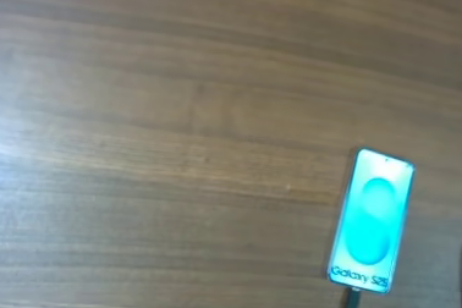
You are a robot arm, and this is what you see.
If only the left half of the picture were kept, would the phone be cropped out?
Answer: Yes.
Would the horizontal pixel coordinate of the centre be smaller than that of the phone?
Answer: Yes.
